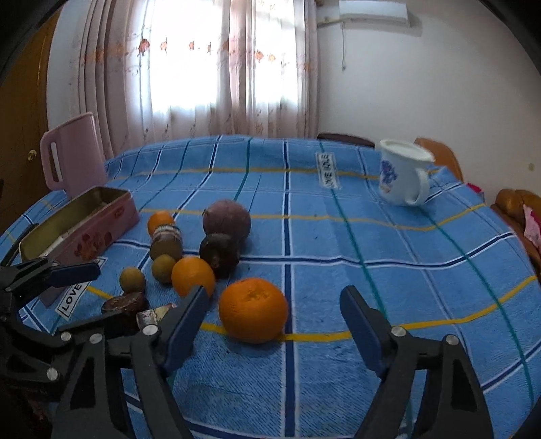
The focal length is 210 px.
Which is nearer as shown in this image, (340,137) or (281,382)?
(281,382)

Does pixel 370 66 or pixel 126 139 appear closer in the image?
pixel 126 139

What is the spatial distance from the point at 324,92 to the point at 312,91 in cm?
23.6

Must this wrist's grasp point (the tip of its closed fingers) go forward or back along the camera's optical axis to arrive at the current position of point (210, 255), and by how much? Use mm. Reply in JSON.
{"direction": "forward", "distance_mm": 43}

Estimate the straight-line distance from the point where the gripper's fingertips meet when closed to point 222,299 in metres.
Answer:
0.035

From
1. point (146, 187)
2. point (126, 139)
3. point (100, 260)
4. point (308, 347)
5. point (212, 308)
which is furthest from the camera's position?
point (126, 139)

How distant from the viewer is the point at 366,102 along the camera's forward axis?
1834 mm

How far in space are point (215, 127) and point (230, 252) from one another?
143.0cm

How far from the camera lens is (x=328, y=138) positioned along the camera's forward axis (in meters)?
1.821

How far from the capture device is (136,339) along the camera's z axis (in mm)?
61

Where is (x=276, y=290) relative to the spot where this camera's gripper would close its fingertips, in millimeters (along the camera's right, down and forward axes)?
(1, 2, 4)

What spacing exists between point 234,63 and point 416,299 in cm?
162.9

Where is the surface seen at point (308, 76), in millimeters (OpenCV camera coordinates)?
(390, -1720, 1787)

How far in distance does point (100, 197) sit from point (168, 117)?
1018 mm

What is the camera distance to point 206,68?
1.012 m

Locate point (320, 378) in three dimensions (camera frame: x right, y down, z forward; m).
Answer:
(0.030, 0.092, 0.104)

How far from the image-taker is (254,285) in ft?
0.435

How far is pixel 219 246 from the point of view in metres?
0.171

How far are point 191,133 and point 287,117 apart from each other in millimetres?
1104

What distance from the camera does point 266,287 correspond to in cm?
13.3

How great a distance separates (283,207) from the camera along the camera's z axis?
11.11 inches

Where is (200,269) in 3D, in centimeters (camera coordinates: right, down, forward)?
(-5.6, 2.9, 15.1)

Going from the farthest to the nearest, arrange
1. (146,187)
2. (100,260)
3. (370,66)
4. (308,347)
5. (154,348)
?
1. (370,66)
2. (146,187)
3. (100,260)
4. (308,347)
5. (154,348)

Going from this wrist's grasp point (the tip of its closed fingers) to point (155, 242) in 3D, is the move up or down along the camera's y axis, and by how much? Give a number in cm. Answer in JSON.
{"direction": "up", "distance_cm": 2.7}

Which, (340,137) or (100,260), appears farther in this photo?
(340,137)

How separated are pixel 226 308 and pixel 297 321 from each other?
0.176ft

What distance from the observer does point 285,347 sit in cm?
12.4
